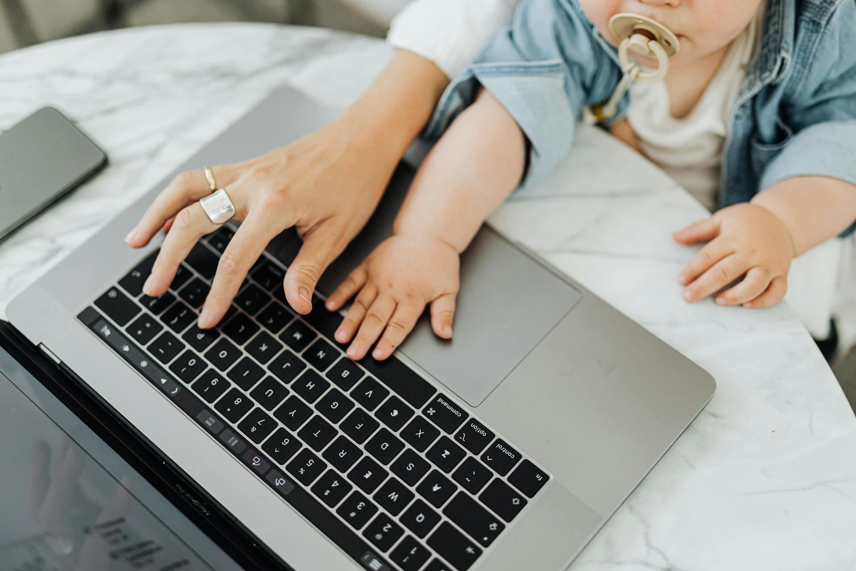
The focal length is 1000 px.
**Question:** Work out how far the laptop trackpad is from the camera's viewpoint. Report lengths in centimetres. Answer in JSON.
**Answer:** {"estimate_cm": 60.6}

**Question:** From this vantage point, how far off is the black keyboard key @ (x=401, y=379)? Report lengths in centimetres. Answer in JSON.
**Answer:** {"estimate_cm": 58.4}

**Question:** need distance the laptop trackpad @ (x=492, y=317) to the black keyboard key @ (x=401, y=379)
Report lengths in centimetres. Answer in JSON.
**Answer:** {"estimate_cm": 6.9}

